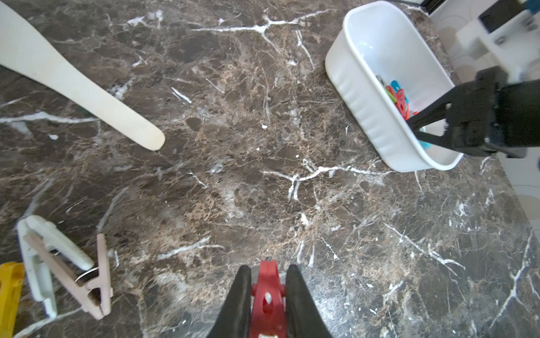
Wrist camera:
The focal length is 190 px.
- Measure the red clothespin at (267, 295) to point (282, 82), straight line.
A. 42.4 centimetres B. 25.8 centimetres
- B. 25.8 centimetres
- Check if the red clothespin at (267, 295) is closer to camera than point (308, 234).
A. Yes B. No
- A. Yes
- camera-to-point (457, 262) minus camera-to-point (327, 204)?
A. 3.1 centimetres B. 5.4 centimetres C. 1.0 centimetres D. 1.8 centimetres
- B. 5.4 centimetres
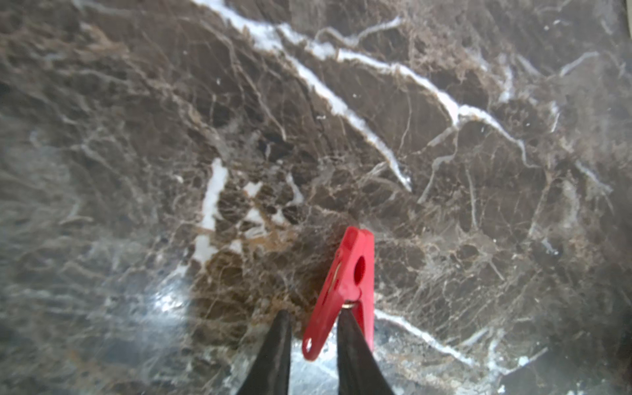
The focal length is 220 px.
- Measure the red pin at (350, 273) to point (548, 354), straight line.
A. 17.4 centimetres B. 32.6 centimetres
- A. 17.4 centimetres
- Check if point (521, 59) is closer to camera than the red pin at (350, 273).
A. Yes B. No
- B. No
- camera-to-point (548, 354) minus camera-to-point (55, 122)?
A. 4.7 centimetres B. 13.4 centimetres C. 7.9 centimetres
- C. 7.9 centimetres
